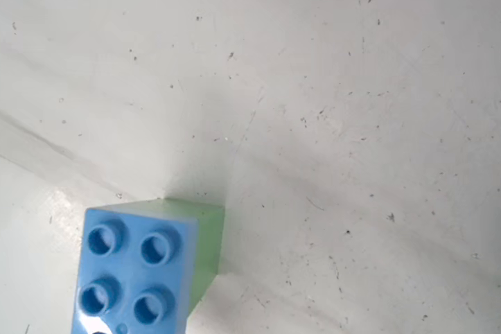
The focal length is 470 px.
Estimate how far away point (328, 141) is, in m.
0.219
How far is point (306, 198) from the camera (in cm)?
22.1
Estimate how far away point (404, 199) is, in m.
0.214
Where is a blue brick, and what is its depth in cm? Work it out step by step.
Location: (150, 248)
Endpoints: (73, 315), (184, 330)
Span in the image = √((184 - 73)² + (330 - 315)²) = 112 px
True span ≈ 3.3 cm
Depth = focal length · true span / span in the image = 470 · 3.3 / 112 = 13.8 cm
